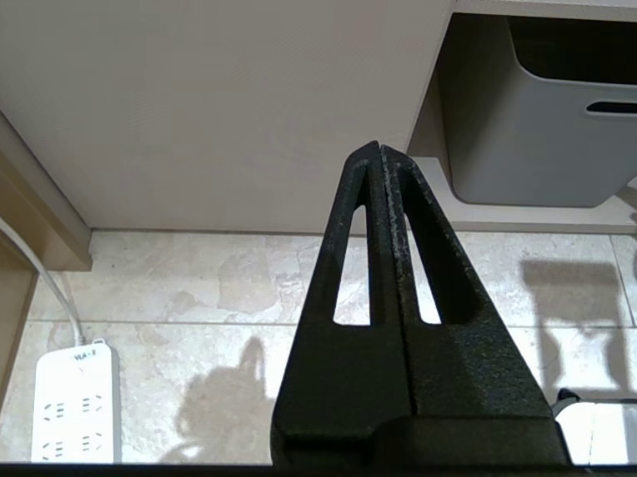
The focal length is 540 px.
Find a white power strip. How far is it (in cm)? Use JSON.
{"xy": [75, 403], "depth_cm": 67.8}
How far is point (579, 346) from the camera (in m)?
0.774
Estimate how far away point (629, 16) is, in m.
0.458
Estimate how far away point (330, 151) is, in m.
0.617
